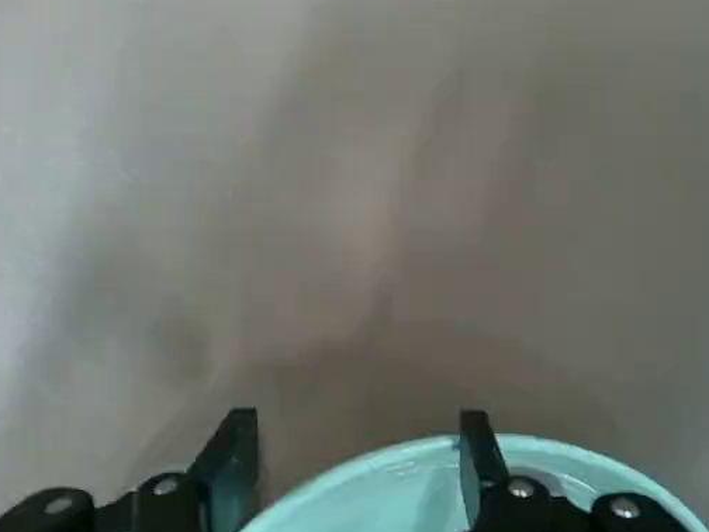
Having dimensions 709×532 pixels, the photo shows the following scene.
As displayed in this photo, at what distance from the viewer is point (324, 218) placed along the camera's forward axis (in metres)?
0.167

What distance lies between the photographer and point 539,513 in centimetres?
9.6

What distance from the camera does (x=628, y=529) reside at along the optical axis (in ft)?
0.296

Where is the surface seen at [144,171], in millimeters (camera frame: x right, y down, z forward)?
(-61, -28, 162)

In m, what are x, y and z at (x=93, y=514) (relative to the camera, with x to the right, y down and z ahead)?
(-0.049, 0.047, 0.107)

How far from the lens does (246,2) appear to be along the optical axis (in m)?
0.154

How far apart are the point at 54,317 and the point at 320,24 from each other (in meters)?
0.117

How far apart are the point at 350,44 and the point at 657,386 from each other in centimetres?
15.3

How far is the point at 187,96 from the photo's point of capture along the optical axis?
158 mm

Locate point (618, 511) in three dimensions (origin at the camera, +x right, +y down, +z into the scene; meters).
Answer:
(0.047, 0.044, 0.095)

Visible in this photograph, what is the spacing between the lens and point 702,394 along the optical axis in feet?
0.610

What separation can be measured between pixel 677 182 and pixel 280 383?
0.144m

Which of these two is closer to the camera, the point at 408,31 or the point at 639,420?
the point at 408,31

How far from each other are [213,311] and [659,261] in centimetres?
14.6

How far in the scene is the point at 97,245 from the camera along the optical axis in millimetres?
165

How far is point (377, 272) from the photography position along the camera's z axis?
6.74 inches

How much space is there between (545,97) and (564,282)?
0.059m

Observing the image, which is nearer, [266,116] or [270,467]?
[266,116]

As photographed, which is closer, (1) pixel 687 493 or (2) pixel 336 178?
(2) pixel 336 178

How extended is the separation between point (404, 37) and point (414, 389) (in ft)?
0.360

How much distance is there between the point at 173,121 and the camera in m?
0.159
